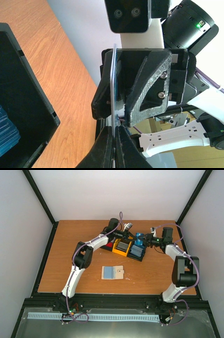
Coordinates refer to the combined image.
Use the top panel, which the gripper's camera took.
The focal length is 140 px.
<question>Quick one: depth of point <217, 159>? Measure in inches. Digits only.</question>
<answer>101.0</answer>
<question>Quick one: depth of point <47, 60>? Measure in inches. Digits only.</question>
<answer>13.0</answer>
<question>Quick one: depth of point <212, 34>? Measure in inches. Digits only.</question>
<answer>7.5</answer>
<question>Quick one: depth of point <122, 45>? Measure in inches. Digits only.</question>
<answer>6.8</answer>
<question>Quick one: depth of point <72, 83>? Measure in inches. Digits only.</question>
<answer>16.7</answer>
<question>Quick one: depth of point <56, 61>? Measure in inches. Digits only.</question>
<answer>14.5</answer>
